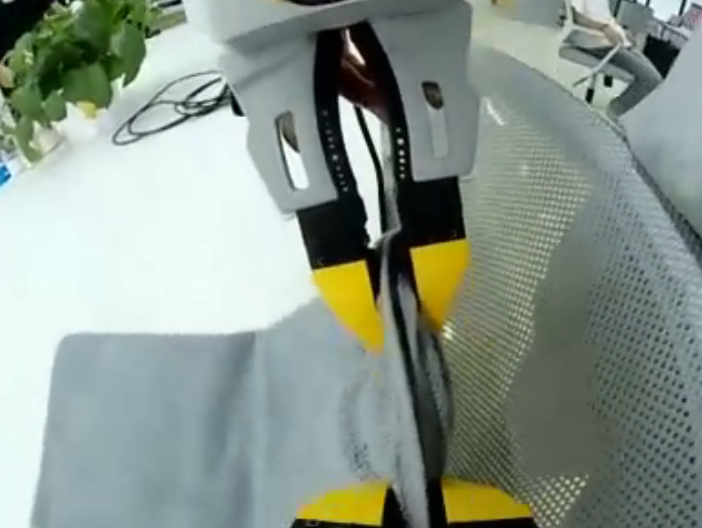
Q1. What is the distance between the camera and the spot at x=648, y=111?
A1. Roughly 14.3 cm.

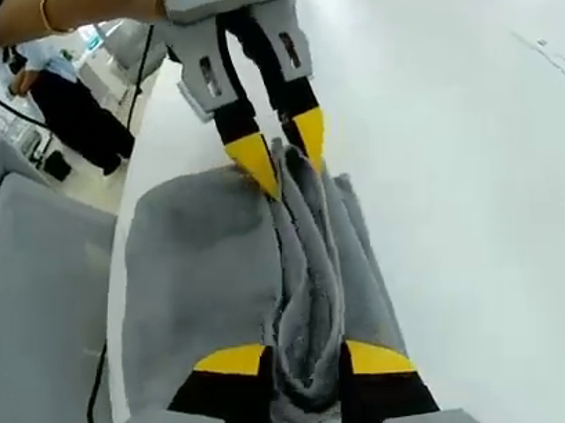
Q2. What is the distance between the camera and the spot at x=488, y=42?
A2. Roughly 25.6 cm.

